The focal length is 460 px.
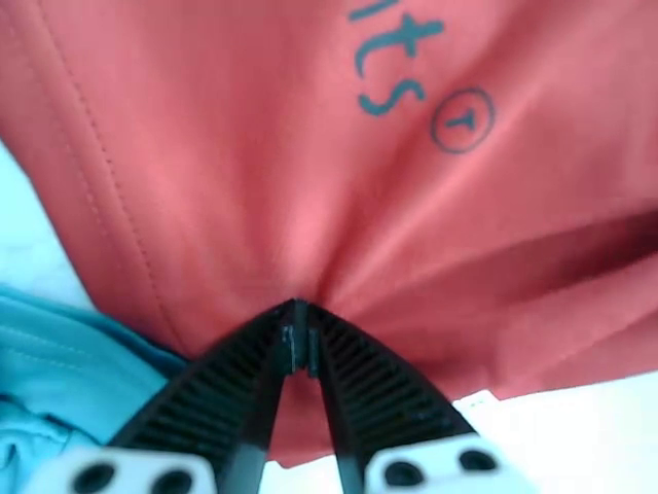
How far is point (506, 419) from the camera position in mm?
139

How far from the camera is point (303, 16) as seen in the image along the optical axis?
10.3 cm

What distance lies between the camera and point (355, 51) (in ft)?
0.350

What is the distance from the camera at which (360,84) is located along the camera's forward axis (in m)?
0.110

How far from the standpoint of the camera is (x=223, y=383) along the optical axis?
0.093 m

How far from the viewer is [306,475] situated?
0.473 ft

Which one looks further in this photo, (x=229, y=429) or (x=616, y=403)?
(x=616, y=403)

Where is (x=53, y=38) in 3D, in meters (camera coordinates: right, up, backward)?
(-0.059, 0.045, -0.100)

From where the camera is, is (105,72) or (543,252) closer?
(105,72)

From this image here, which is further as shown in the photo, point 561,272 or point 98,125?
point 561,272

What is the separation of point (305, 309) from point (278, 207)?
0.029 meters

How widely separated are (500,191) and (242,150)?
0.224 ft

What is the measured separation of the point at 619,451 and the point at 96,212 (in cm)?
15.9

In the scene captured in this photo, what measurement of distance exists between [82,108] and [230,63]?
3.5 centimetres

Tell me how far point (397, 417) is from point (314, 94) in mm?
73

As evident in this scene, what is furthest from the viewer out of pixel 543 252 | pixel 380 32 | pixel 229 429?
pixel 543 252

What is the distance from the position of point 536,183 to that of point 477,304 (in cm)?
3.7

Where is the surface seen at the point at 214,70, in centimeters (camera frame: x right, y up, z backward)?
(-2.6, 4.0, -10.6)

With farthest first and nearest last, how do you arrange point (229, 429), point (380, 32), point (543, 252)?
point (543, 252)
point (380, 32)
point (229, 429)

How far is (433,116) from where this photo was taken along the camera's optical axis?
0.378ft

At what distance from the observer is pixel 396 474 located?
0.074 metres

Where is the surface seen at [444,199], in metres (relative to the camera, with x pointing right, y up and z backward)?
(0.030, 0.012, -0.120)

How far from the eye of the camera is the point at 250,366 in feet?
0.327
